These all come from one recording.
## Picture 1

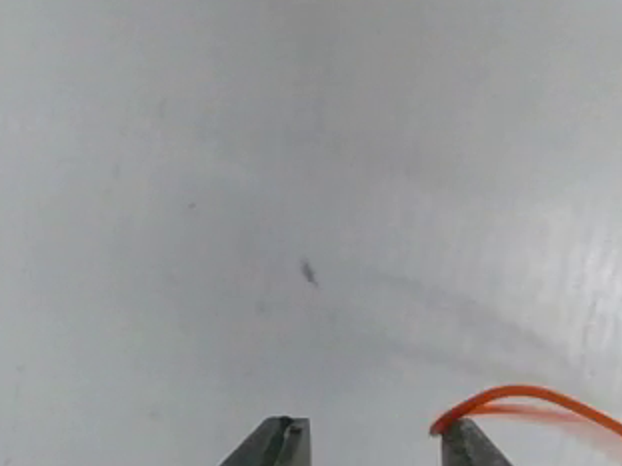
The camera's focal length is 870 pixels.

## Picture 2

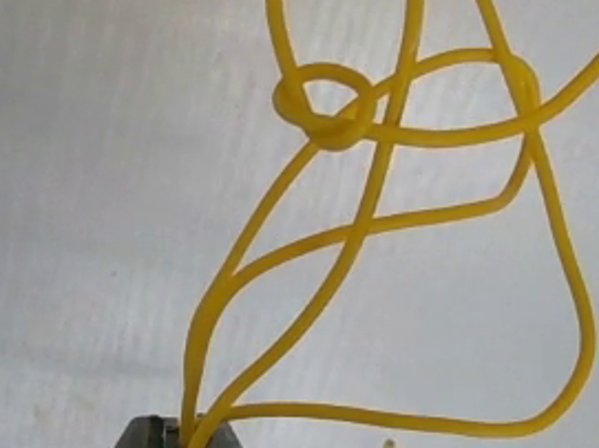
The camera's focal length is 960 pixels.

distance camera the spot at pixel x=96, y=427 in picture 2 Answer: Approximately 23.2 centimeters.
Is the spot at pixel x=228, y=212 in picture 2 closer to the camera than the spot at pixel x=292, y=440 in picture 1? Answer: No.
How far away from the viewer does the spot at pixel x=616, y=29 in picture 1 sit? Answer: Approximately 18.9 centimeters.
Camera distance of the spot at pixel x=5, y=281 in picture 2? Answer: Approximately 21.8 centimeters.
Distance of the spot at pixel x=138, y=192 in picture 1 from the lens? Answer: Approximately 21.0 centimeters.
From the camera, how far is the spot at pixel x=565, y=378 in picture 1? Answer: Approximately 19.3 centimeters.
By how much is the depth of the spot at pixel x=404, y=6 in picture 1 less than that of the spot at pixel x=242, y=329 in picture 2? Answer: 3.5 centimeters.
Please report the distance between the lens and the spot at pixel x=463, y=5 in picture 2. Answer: Approximately 22.3 centimeters.
